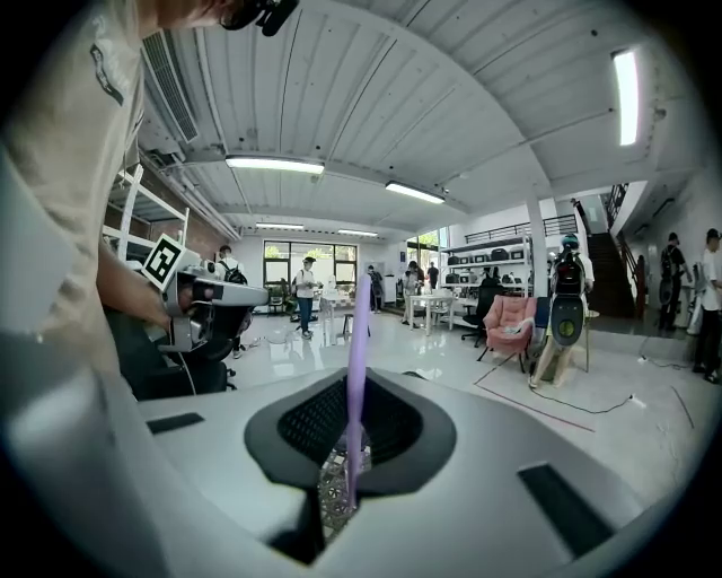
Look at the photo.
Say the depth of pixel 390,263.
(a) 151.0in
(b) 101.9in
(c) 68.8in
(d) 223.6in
d
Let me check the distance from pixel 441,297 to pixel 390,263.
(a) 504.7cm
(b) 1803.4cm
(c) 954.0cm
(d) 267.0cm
d
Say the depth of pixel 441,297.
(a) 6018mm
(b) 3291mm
b
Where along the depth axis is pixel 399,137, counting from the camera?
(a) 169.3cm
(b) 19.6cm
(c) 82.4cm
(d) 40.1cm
a
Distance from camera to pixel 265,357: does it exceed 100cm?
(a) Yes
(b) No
a
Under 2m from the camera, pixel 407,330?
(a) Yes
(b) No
b
